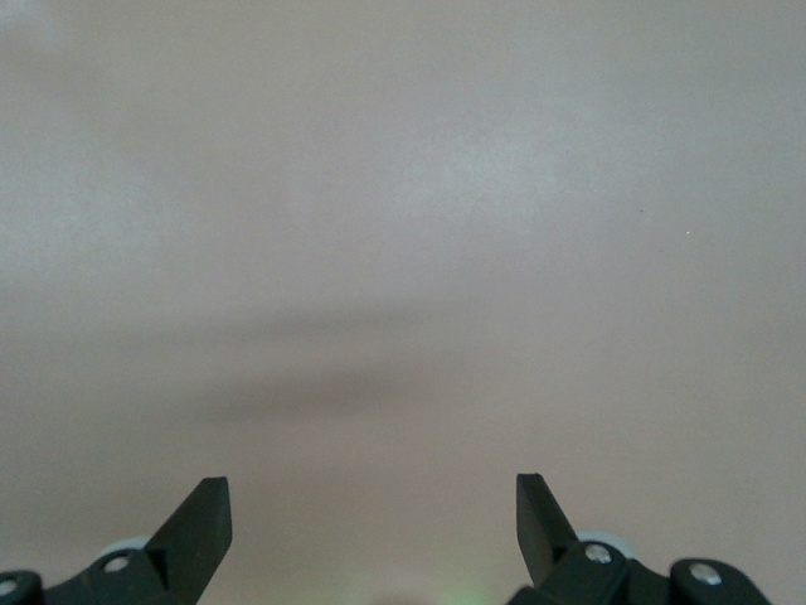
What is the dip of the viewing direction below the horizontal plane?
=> 81°
